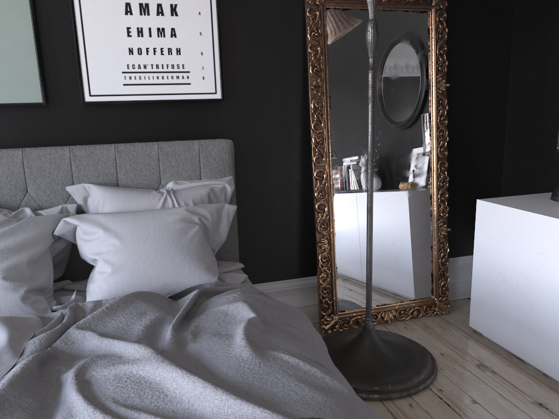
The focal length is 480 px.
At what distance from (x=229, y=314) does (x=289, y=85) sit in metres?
1.69

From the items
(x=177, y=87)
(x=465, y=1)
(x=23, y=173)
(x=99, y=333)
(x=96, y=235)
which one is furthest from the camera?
(x=465, y=1)

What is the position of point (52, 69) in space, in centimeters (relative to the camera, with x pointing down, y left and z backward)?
(-82, 123, -263)

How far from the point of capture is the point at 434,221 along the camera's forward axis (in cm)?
334

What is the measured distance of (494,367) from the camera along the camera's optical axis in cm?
273

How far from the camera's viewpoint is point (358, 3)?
2.99 metres

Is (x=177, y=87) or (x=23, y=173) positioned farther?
(x=177, y=87)

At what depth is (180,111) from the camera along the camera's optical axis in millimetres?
2867

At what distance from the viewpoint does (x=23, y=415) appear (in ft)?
4.16

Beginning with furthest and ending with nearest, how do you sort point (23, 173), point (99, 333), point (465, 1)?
point (465, 1) → point (23, 173) → point (99, 333)

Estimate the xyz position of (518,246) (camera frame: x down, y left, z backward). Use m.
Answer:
(0.15, -1.32, -2.67)

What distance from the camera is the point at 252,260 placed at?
319cm

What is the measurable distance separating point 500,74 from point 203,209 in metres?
2.41

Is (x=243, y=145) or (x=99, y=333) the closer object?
(x=99, y=333)

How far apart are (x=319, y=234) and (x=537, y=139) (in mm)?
1647

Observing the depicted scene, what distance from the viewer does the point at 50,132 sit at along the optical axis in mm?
2686

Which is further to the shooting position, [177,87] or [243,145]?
[243,145]

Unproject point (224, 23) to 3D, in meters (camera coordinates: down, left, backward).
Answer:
(-1.15, 0.33, -2.84)

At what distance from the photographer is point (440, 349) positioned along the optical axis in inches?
116

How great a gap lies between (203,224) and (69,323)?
876 mm

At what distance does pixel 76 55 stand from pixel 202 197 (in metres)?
1.01

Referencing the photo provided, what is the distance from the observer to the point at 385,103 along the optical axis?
10.3ft

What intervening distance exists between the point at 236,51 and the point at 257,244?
47.6 inches
